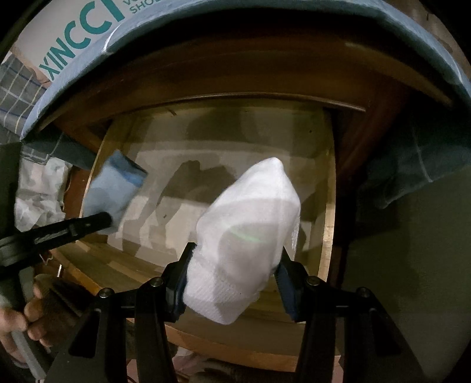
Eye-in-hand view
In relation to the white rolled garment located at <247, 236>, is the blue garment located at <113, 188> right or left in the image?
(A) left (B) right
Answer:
(A) left
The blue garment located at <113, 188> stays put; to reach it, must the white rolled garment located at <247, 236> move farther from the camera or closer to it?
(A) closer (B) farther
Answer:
(B) farther
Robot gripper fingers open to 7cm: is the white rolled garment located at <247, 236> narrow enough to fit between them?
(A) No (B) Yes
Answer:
(B) Yes
